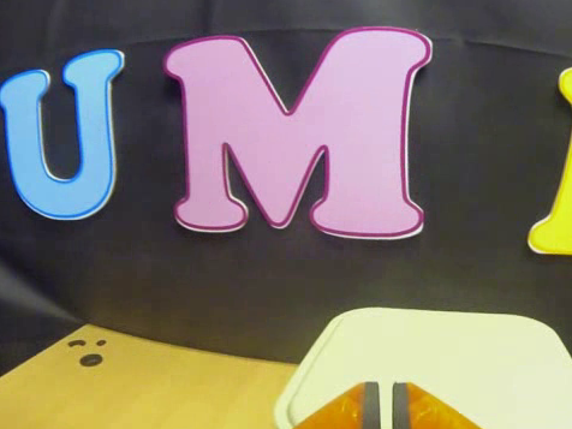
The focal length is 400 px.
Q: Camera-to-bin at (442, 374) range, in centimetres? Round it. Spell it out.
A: Twenty-three centimetres.
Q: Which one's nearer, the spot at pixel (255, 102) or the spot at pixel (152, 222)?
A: The spot at pixel (255, 102).
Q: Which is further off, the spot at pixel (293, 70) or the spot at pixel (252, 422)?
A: The spot at pixel (252, 422).
